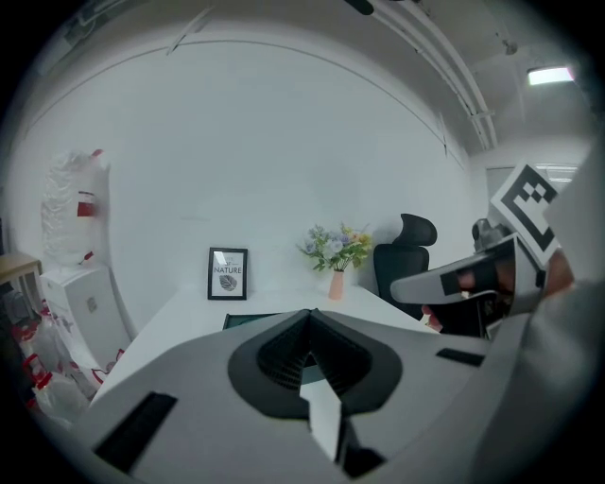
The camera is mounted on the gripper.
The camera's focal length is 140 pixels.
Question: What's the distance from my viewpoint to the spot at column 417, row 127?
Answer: 832 millimetres

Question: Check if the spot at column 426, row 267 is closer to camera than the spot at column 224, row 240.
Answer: no

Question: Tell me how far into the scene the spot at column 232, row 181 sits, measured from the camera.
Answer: 515 millimetres

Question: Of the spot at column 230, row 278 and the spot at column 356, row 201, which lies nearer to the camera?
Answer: the spot at column 230, row 278

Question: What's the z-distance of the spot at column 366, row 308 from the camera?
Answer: 524 millimetres

